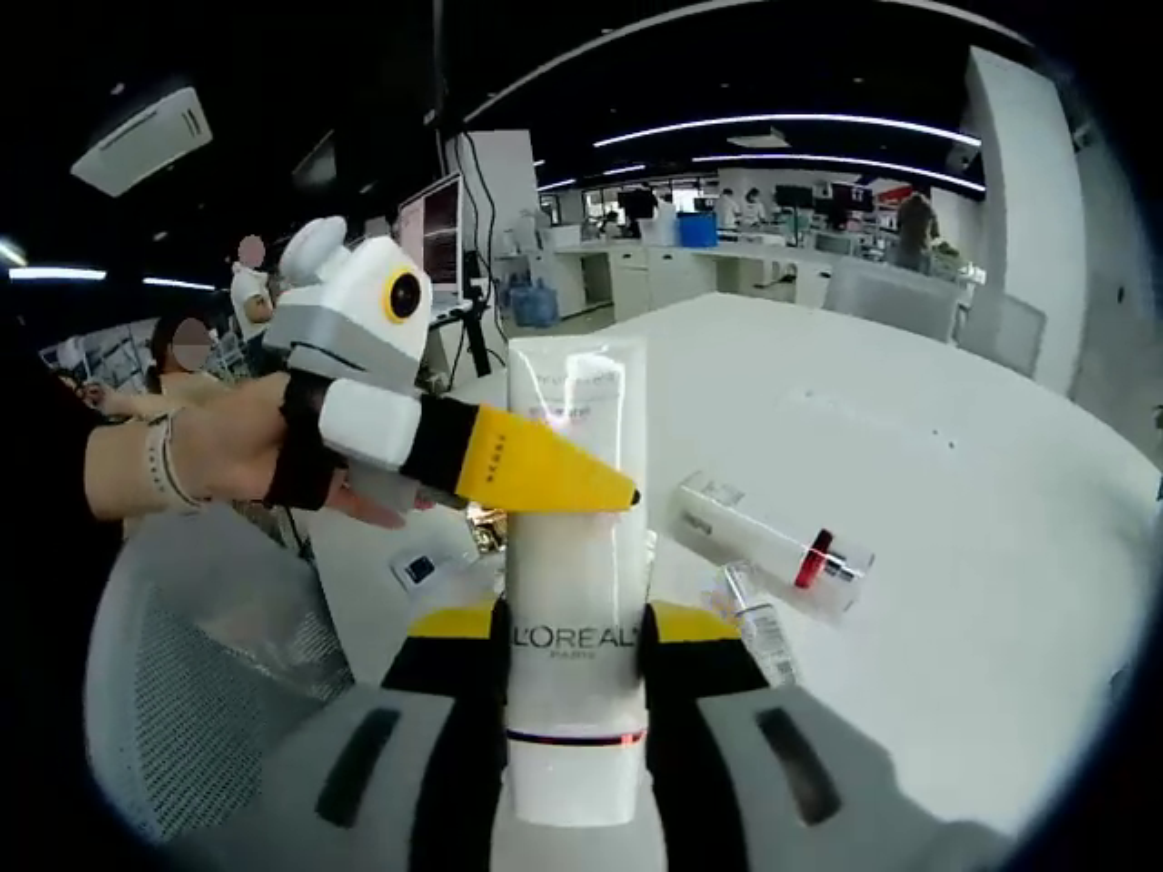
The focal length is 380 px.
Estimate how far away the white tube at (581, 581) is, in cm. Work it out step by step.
True span: about 4.0 cm
Edge pixels: (507, 581), (646, 581)
Span in pixels = 646 - 507 = 139 px
Distance from the camera = focal length * true span / span in pixels = 380 * 4.0 / 139 = 10.9 cm
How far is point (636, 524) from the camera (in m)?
0.109
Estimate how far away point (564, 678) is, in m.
0.091
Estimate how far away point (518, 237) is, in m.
3.636
